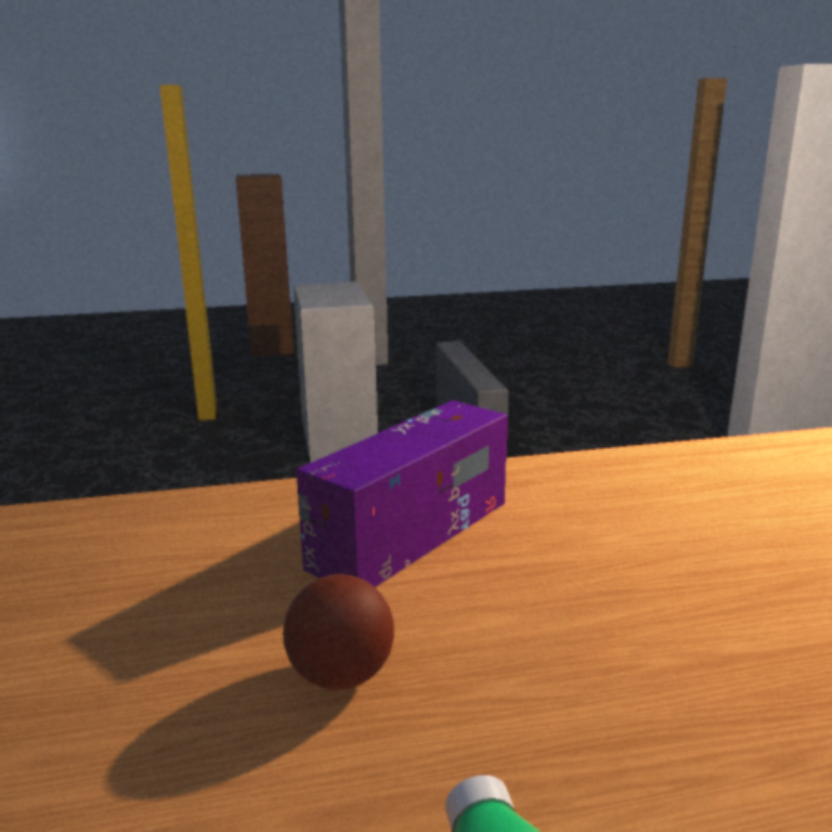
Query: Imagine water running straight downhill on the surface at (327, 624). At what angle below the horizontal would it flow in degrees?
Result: 48 degrees
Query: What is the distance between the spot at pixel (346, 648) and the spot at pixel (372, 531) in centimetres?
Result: 12.7 centimeters
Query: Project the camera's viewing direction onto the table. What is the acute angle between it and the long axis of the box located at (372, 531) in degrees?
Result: 40 degrees
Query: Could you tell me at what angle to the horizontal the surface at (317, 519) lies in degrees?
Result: 90 degrees
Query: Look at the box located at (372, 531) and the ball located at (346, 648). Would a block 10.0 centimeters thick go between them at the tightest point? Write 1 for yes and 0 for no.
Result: 0
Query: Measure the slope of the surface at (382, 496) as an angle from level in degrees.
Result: 90 degrees
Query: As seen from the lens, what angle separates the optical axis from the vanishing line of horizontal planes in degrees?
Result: 21 degrees
